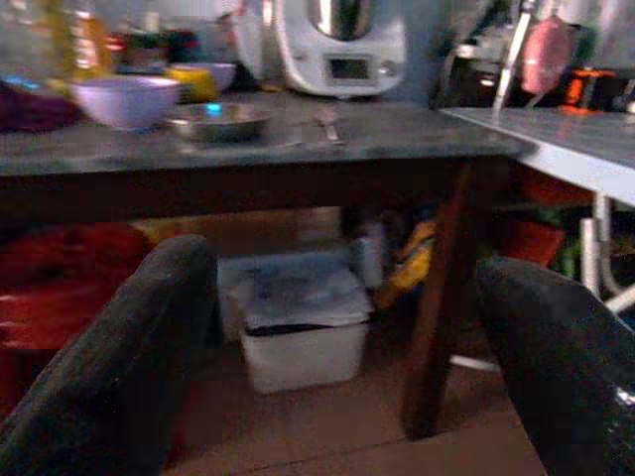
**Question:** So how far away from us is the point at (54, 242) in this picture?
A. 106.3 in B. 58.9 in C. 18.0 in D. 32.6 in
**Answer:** D

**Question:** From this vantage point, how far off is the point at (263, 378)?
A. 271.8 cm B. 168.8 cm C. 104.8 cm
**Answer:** C

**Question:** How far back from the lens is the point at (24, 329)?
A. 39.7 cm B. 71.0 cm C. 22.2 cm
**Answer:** B

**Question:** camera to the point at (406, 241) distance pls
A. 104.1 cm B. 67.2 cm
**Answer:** A

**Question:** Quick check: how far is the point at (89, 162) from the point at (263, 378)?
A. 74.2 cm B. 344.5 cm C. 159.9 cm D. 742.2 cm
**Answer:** A

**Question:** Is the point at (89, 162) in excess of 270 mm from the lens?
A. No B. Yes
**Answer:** B

